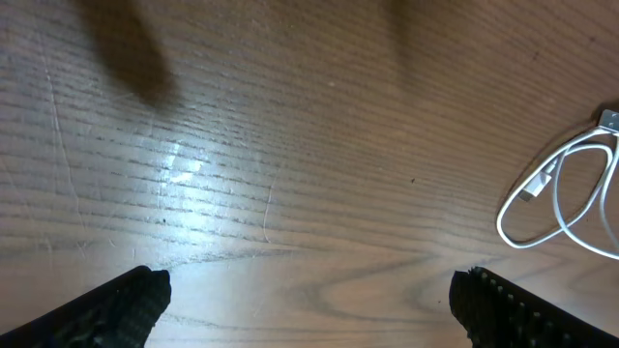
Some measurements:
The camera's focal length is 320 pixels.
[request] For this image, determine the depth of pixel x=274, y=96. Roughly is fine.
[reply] 14 cm
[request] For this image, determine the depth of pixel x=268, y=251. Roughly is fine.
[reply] 18 cm
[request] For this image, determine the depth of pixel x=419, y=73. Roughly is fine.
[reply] 15 cm
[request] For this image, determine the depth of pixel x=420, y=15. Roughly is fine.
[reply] 14 cm
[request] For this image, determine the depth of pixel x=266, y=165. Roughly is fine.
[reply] 15 cm
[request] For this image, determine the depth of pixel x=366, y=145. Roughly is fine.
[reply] 16 cm
